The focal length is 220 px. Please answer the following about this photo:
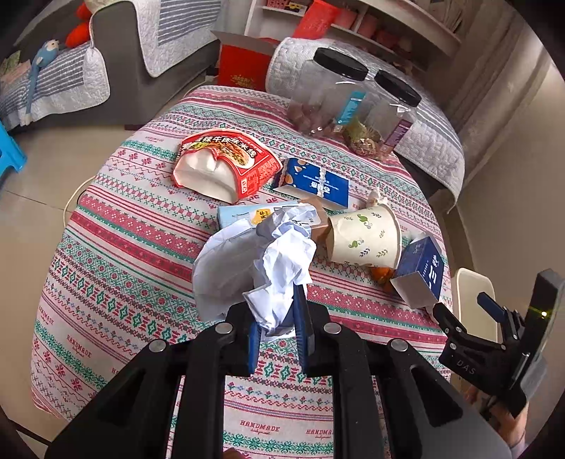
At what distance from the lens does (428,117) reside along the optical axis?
37.7 cm

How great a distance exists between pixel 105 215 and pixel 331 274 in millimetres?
297

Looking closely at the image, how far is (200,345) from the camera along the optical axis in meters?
0.07

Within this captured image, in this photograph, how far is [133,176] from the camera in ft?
0.81

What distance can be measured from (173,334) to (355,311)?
20.5 cm

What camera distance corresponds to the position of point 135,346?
16.4 cm

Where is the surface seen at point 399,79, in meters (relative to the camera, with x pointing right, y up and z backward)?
(0.232, 0.293, -0.288)

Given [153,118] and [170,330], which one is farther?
[153,118]

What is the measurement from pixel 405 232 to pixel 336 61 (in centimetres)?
29.4

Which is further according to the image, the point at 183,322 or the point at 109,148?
the point at 109,148

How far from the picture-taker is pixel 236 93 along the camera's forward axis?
0.38 metres

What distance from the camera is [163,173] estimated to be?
259mm

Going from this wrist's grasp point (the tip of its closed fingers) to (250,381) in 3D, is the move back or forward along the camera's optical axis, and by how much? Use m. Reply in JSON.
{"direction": "forward", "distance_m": 0.048}

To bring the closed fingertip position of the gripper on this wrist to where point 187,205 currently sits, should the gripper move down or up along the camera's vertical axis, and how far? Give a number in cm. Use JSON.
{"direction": "up", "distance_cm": 6.9}

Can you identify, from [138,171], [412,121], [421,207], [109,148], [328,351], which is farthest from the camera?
[109,148]

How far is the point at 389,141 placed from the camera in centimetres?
34.7

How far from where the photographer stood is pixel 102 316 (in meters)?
0.16

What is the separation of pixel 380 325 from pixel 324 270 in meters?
0.10

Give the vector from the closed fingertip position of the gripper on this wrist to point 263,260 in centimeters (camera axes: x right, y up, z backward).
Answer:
(-0.6, 2.2, 3.1)

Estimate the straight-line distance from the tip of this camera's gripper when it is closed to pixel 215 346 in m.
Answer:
0.07

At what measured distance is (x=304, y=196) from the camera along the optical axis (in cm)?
28.7

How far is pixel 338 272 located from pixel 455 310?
0.888 feet

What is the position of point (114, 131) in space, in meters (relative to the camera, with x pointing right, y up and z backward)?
(-0.639, 0.401, -0.601)

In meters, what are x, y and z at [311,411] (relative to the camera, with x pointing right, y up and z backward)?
(0.036, -0.190, -0.173)

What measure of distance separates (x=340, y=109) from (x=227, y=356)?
1.239 feet

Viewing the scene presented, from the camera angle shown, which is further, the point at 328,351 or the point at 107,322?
the point at 107,322

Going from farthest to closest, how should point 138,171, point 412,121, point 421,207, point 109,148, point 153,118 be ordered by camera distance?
1. point 153,118
2. point 109,148
3. point 421,207
4. point 412,121
5. point 138,171
